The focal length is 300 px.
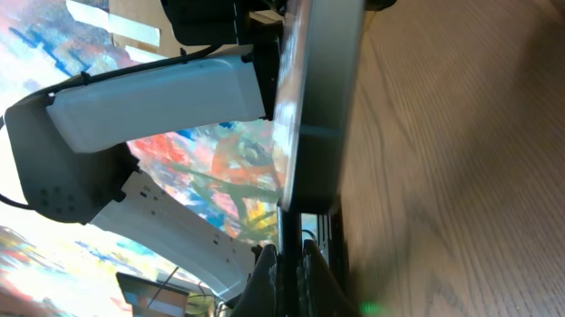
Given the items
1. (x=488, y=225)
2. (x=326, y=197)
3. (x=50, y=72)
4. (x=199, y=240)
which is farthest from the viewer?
(x=50, y=72)

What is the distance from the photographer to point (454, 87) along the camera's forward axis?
0.343 metres

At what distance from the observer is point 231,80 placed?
0.771ft

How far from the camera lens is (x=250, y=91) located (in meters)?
0.239

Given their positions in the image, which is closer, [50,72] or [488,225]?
[488,225]

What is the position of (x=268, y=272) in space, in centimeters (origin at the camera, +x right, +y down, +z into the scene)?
(-0.4, 2.9, 7.6)

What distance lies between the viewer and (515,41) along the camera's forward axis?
279 mm

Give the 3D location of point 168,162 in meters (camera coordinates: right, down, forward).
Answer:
(-0.437, 0.016, 1.122)

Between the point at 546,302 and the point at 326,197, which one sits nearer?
the point at 326,197

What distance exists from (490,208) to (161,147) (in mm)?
1028

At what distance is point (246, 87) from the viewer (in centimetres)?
23.8

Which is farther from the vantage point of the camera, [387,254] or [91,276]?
[91,276]

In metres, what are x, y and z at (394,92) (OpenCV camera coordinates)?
(0.182, -0.107, 0.476)

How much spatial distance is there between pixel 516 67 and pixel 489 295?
0.667 ft

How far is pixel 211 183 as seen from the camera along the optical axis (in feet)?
3.868

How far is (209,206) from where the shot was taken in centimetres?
128.5

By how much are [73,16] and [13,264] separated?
6.597ft

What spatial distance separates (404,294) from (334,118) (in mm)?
328

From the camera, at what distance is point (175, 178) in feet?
3.885

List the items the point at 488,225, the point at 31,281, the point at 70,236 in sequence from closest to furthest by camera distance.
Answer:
the point at 488,225 < the point at 70,236 < the point at 31,281

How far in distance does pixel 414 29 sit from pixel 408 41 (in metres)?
0.019

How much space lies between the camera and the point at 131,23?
74.6 centimetres

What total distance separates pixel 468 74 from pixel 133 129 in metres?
0.353
